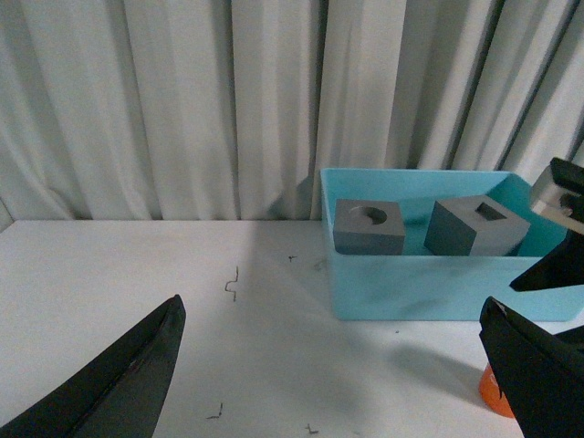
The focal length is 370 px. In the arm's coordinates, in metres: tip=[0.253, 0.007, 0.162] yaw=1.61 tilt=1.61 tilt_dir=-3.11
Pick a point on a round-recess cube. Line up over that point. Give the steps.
Round-recess cube: at (369, 228)
Spot straight below the gripper: below the image
Error right in the image ≈ 0.093 m
Error up in the image ≈ 0.313 m
Image right, in the arm's axes = (cos(yaw), sin(yaw)) = (cos(1.61), sin(1.61)) = (-0.039, 0.999)
Image up, in the arm's axes = (-sin(yaw), cos(yaw)) = (-0.999, -0.039)
Move = error right * image right + error up * image up = 0.093 * (-0.039, 0.999) + 0.313 * (-0.999, -0.039) = (-0.316, 0.081) m
Goal = tip + move = (0.253, 0.007) + (-0.316, 0.081) = (-0.063, 0.088) m
Distance to move = sqrt((-0.316)^2 + 0.081^2) = 0.326 m
Already lined up (within 0.02 m)? 0.326 >= 0.02, so no
